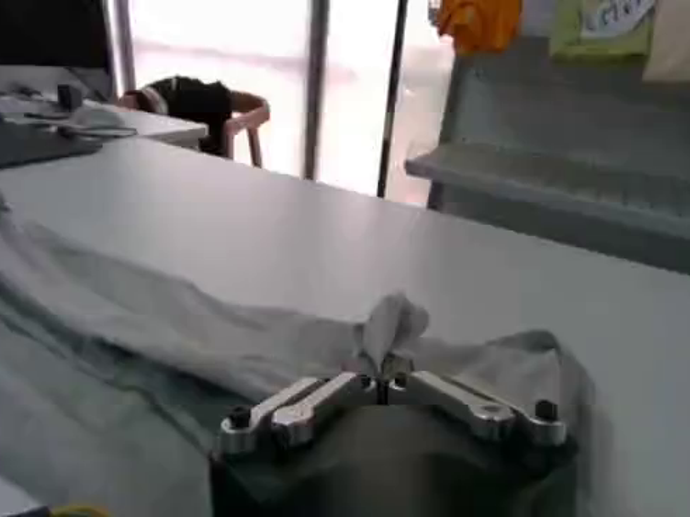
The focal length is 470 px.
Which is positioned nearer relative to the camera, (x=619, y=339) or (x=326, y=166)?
(x=619, y=339)

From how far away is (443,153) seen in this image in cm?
133.7

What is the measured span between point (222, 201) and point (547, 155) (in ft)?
3.68

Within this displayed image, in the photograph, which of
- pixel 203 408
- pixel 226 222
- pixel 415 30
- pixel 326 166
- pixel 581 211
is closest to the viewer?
pixel 203 408

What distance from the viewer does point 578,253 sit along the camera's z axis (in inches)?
22.21

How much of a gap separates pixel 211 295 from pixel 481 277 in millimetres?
265

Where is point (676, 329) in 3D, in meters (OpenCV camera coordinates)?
(0.305, 0.065, 0.409)

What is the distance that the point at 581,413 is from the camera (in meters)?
0.29

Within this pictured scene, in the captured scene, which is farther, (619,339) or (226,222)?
(226,222)

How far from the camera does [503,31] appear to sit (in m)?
1.01

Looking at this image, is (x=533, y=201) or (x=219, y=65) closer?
(x=533, y=201)

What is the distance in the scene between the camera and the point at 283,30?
6.660ft

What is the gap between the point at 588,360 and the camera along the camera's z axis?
1.169 ft

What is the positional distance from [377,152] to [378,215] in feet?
4.46

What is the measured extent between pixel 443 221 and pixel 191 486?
497 millimetres

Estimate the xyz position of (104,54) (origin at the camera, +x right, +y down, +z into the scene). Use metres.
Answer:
(-0.613, -0.522, 1.221)

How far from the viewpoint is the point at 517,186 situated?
3.631 feet

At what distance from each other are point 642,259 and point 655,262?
0.111 ft

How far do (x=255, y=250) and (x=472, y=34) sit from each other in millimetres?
836

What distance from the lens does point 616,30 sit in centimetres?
91.5

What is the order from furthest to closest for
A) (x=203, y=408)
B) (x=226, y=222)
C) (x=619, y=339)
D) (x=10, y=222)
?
(x=226, y=222) → (x=10, y=222) → (x=619, y=339) → (x=203, y=408)

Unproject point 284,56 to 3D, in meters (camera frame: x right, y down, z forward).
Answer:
(-0.263, -0.883, 2.069)

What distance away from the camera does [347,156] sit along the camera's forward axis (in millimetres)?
2024
